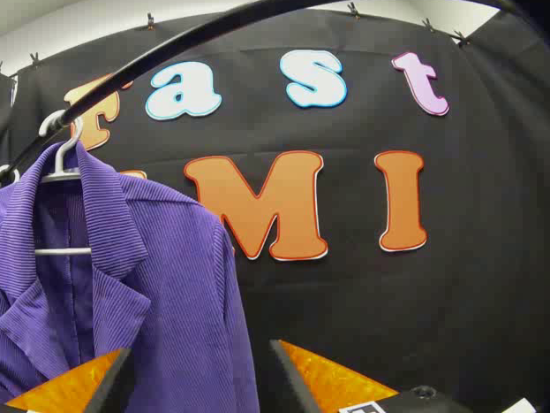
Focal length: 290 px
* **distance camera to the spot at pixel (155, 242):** 29cm
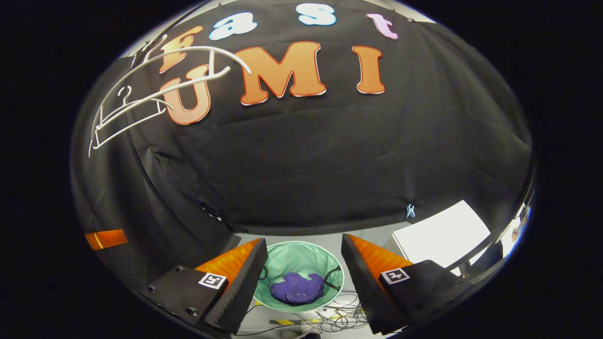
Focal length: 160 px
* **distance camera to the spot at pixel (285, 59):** 51cm
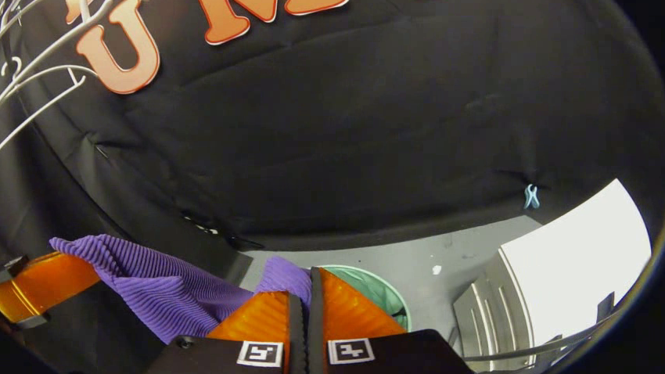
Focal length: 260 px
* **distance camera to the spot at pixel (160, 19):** 38cm
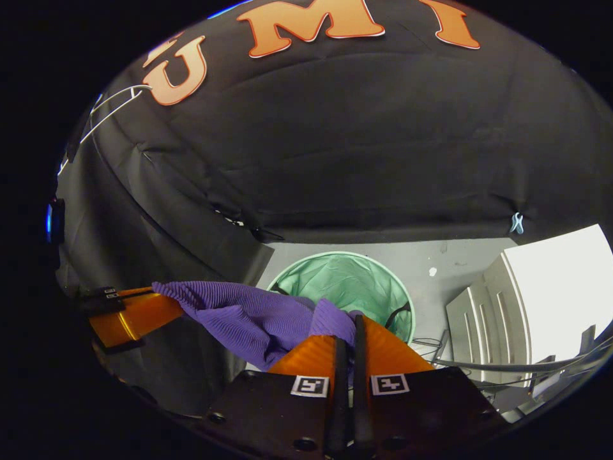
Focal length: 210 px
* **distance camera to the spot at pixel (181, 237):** 78cm
